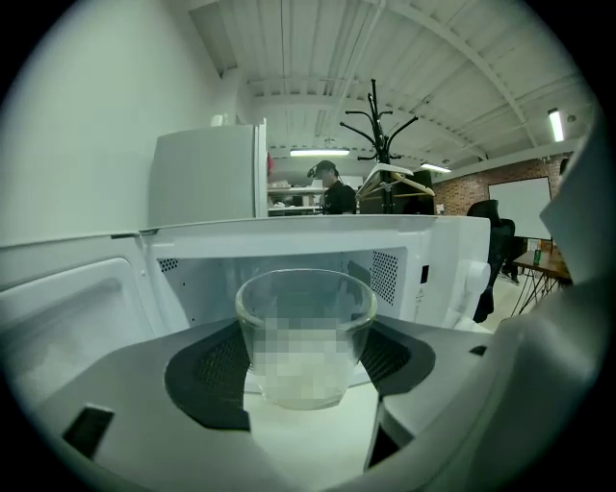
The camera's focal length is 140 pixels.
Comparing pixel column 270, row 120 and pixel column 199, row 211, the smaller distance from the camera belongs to pixel column 199, row 211.
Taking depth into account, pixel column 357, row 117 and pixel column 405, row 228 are 2.9 metres apart.
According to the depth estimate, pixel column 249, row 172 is 0.5 metres from the camera.
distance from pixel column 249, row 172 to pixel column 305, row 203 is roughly 3.0 metres
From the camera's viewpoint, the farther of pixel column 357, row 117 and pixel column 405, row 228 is pixel column 357, row 117.
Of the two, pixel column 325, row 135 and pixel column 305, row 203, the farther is pixel column 305, row 203.
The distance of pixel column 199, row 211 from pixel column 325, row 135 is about 3.1 metres.
